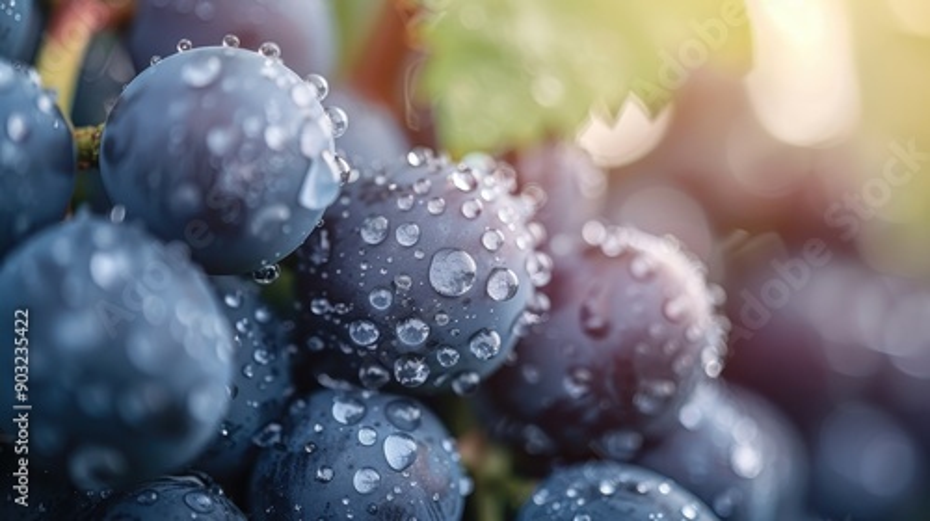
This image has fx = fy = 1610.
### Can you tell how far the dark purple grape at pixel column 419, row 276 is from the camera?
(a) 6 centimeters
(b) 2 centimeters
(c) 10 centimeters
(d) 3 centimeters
c

